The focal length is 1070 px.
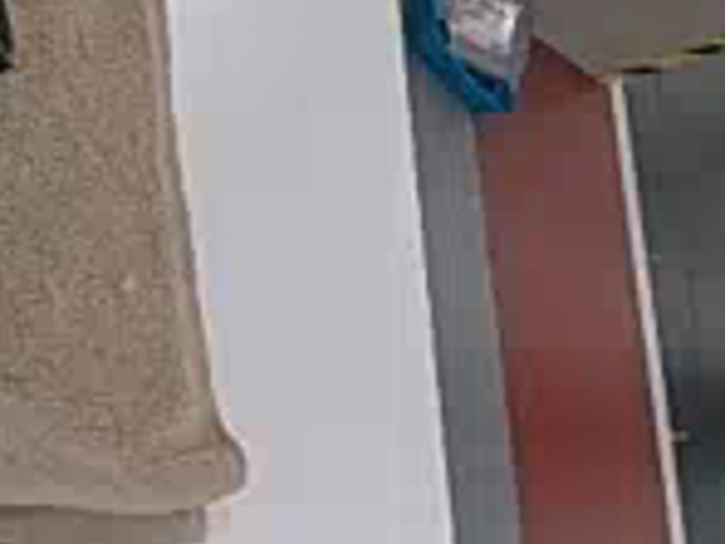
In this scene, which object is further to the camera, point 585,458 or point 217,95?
point 585,458

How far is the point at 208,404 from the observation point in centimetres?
30.1

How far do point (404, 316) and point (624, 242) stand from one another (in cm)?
260.0

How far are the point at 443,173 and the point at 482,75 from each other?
0.220 metres

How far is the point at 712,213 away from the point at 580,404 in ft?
5.034

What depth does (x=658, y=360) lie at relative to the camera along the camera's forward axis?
2965mm

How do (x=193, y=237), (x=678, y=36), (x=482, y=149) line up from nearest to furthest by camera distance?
1. (x=193, y=237)
2. (x=482, y=149)
3. (x=678, y=36)

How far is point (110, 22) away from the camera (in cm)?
30.4

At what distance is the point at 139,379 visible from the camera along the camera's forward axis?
0.285 meters

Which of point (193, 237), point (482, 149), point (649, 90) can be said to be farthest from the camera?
point (649, 90)

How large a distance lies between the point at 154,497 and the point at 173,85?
0.135 m

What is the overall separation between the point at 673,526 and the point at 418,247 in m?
2.605

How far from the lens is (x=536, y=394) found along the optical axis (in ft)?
7.468

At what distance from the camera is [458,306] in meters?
2.078

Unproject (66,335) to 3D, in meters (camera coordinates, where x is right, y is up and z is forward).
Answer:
(-0.074, -0.016, 0.273)

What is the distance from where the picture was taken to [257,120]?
1.218 ft

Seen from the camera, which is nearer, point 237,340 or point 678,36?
point 237,340

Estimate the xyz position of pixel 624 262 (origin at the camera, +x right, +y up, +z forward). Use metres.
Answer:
(0.722, 0.026, 2.890)

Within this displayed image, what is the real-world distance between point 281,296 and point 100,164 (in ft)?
0.293

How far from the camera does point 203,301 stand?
33.0 centimetres

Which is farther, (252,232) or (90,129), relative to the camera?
(252,232)

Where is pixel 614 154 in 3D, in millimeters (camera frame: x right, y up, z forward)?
(714, 331, 2977)

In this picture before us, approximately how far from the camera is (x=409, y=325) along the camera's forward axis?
1.380 feet
